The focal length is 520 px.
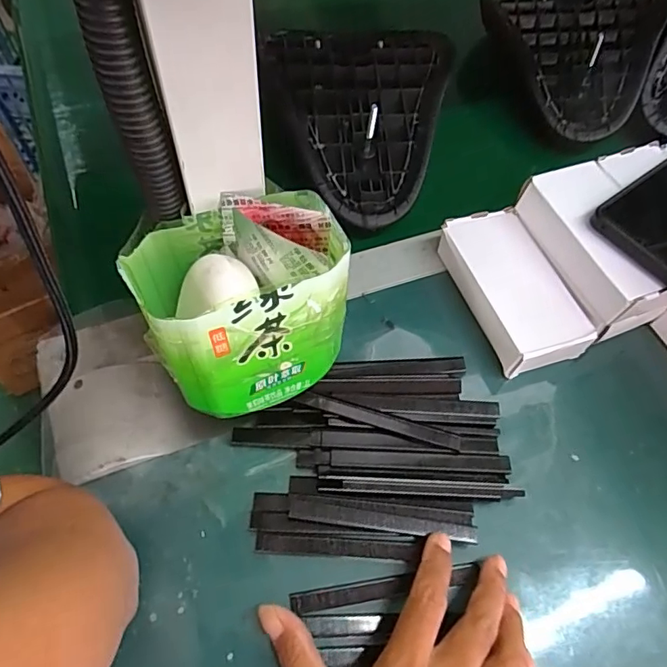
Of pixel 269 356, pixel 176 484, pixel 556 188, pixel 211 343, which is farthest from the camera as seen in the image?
pixel 556 188

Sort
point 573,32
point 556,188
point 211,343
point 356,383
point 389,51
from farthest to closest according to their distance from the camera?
point 573,32 > point 389,51 > point 556,188 > point 356,383 > point 211,343

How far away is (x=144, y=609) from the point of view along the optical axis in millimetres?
283

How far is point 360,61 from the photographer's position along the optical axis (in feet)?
1.60

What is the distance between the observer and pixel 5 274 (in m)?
0.87

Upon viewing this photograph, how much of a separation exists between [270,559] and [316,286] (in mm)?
165

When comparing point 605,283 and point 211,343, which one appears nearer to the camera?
point 211,343

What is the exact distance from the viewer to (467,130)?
2.290 ft

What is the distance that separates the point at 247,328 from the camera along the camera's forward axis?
0.25 meters

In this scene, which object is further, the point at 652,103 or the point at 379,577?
the point at 652,103

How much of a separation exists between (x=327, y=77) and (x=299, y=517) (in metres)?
0.38

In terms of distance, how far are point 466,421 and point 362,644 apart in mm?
145

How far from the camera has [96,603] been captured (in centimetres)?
18.6

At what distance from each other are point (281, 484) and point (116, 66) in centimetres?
23.5

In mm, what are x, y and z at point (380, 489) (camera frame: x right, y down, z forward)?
(29, 95, 318)

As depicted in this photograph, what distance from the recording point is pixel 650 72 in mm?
529

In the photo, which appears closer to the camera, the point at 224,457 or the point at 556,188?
the point at 224,457

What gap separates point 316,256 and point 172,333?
0.245ft

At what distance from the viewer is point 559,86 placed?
0.54 meters

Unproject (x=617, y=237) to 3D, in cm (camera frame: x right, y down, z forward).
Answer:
(19.5, -6.6, 35.5)

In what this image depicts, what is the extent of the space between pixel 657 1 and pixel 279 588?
69.1 centimetres

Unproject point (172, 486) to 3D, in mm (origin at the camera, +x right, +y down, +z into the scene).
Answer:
(-99, 94, 318)

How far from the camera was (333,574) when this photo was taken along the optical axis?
296 millimetres
